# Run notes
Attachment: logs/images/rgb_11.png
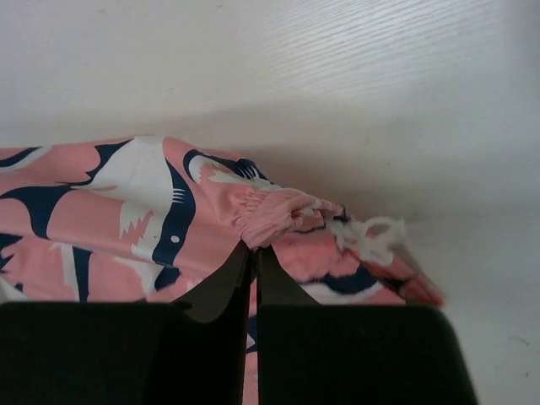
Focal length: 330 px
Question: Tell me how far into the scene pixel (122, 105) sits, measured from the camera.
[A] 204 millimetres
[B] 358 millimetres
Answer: B

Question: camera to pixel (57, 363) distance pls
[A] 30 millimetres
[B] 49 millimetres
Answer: A

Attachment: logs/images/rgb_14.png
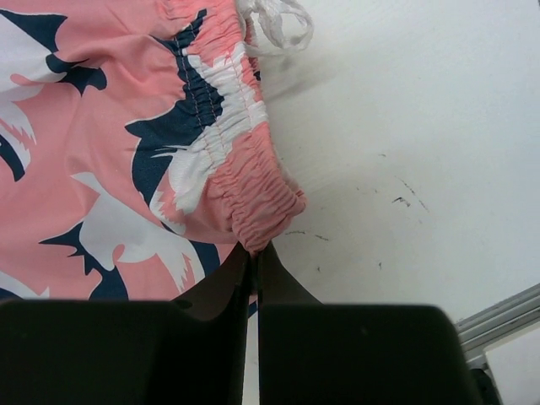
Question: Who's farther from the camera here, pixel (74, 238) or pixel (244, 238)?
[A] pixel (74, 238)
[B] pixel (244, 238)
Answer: A

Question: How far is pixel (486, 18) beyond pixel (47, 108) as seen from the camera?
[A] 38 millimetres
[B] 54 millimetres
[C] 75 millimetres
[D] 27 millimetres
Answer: B

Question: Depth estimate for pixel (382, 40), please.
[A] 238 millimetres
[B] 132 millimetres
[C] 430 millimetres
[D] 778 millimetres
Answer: A

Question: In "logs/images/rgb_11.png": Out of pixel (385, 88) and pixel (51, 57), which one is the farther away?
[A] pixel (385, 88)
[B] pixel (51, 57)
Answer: B

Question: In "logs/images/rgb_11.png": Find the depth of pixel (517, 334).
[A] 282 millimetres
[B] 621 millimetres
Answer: A

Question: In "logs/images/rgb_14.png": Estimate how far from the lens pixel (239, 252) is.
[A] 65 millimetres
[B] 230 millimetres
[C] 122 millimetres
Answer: C

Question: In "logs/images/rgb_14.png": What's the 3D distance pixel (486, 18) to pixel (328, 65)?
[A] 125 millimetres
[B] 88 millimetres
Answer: A

